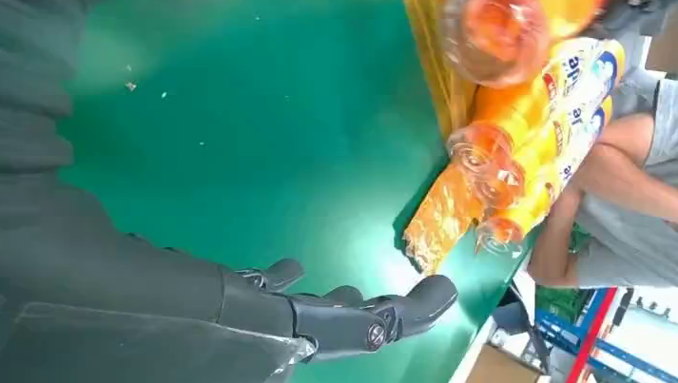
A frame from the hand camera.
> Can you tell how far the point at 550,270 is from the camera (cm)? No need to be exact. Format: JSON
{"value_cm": 94}
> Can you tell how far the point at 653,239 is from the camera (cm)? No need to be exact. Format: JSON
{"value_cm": 80}
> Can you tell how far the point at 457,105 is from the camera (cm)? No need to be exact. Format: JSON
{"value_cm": 45}
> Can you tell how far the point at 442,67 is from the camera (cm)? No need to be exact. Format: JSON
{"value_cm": 40}
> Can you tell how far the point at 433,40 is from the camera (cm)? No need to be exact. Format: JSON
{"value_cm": 37}
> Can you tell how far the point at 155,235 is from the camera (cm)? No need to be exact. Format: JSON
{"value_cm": 25}
